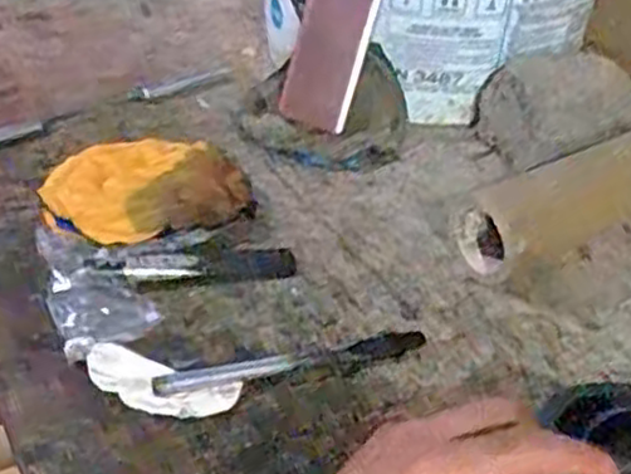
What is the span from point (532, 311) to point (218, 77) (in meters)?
0.431

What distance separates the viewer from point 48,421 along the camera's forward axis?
53.7cm

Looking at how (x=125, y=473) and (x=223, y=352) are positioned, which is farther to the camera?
(x=223, y=352)

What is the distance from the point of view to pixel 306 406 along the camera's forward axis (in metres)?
0.550

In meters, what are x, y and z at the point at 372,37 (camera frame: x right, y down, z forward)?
(0.053, -0.184, 0.815)

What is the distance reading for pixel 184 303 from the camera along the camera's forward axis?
2.023ft

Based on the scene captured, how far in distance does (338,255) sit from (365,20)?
0.809ft

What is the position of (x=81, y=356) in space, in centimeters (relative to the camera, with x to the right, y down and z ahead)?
(-15.5, 7.9, 57.3)

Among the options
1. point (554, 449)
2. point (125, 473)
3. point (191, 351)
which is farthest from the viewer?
point (191, 351)

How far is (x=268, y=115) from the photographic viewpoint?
2.747 feet

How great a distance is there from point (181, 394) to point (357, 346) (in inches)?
5.03

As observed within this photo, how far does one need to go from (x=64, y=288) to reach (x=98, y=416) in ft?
0.350

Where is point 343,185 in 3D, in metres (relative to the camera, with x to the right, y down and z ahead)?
(0.025, -0.045, 0.774)

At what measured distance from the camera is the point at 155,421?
21.11 inches

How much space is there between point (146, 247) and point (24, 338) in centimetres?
12.1

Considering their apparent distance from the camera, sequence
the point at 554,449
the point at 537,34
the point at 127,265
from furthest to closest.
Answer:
the point at 537,34 → the point at 127,265 → the point at 554,449

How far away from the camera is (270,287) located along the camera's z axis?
25.27 inches

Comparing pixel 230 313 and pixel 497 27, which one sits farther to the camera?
pixel 497 27

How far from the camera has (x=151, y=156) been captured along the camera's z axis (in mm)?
763

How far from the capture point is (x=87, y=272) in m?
0.625

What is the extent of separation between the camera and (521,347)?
0.621m

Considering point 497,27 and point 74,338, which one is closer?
point 74,338

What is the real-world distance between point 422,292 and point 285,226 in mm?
124
